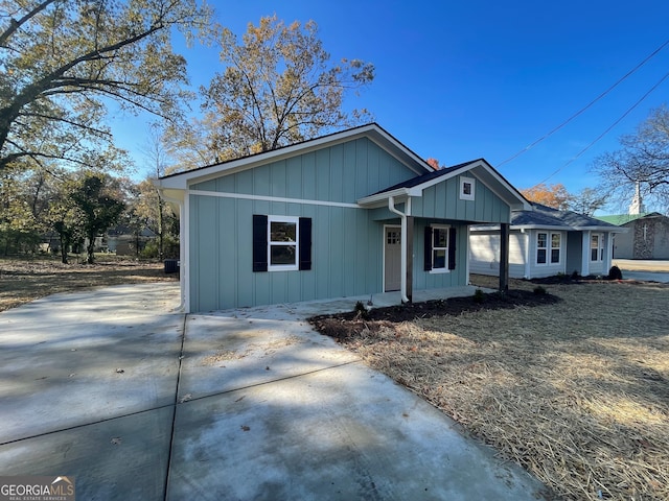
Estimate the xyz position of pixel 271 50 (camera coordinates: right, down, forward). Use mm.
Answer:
(-3507, -11101, 16406)

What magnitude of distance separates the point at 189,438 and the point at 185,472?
37 centimetres

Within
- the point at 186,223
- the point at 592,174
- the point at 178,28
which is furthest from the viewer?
the point at 592,174

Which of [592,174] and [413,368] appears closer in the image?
[413,368]

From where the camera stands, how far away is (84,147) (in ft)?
40.4

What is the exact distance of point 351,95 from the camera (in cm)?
1756

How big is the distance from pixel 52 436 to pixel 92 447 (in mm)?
399

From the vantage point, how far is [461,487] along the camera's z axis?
187cm

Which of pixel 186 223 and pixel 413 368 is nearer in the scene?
pixel 413 368

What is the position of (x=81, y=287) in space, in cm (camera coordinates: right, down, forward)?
(-835, 122, 974)

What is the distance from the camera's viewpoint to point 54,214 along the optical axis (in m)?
15.9

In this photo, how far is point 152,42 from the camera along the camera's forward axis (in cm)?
1117

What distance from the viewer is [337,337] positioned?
16.0 ft

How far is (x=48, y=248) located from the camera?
25594mm

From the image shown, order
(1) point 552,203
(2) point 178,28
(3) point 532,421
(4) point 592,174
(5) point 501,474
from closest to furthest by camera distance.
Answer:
(5) point 501,474 → (3) point 532,421 → (2) point 178,28 → (4) point 592,174 → (1) point 552,203

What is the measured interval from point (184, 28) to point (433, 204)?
11.8m

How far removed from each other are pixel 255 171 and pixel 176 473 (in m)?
6.06

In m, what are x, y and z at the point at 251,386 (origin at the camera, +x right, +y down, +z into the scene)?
(-0.89, 1.46, 3.16)

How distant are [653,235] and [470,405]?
127 ft

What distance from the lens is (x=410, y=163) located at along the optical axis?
368 inches

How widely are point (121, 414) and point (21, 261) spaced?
2315cm

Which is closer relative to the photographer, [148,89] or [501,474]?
[501,474]

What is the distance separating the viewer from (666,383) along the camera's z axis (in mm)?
3359
